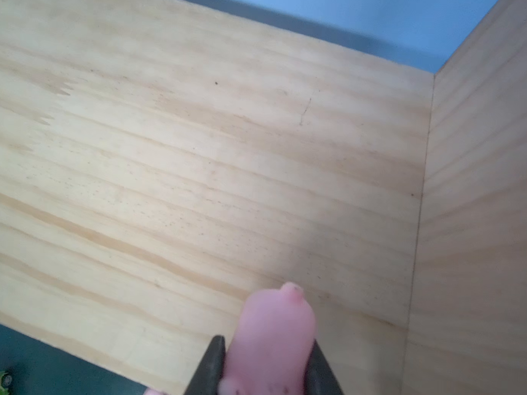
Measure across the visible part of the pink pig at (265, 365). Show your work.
Physical span ≈ 2.5 cm
Endpoints: (224, 365), (306, 365)
Span in pixels = 306 - 224 = 82 px
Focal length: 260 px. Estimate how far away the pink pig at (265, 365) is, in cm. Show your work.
Depth = focal length * physical span / span in pixels = 260 * 2.5 / 82 = 7.9 cm
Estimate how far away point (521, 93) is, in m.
0.092
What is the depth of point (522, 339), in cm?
6.9
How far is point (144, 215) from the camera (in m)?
0.125
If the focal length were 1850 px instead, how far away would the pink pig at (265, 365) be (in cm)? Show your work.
Depth = focal length * physical span / span in pixels = 1850 * 2.5 / 82 = 56.4 cm
